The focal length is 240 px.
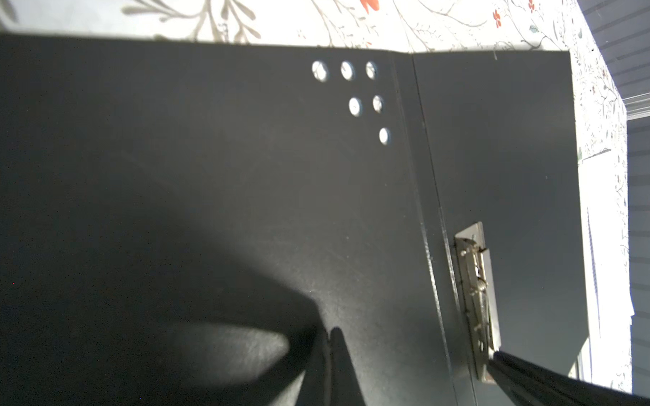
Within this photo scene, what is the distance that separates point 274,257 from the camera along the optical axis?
0.287 feet

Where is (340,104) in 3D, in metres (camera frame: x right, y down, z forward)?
(0.007, -0.040, 0.106)

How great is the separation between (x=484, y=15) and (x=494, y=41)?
2.2cm

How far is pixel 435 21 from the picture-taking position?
5.92 inches

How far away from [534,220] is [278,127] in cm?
23.9

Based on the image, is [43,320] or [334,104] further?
[334,104]

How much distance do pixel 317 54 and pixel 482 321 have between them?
17.0 cm

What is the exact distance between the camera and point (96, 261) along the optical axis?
63mm

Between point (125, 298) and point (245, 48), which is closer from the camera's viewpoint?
point (125, 298)

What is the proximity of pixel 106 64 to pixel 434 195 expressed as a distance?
0.144m

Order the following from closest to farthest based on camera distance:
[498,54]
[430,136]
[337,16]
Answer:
[337,16]
[430,136]
[498,54]

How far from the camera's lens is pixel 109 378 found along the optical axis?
6.4 cm

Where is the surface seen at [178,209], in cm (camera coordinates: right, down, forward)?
(-4.4, 0.2, 7.3)

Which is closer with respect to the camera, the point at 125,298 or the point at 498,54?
the point at 125,298

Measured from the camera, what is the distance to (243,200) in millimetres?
83

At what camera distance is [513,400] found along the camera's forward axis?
14.4 cm

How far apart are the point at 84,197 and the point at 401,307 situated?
12.6cm

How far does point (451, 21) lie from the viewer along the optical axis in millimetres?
161

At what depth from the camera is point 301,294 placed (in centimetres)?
9.3

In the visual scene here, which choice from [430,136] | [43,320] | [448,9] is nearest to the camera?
[43,320]

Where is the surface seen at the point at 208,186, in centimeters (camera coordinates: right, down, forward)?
(-3.7, -0.5, 7.8)

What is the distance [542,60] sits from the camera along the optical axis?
24.6 cm

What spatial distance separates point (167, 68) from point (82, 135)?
0.094ft
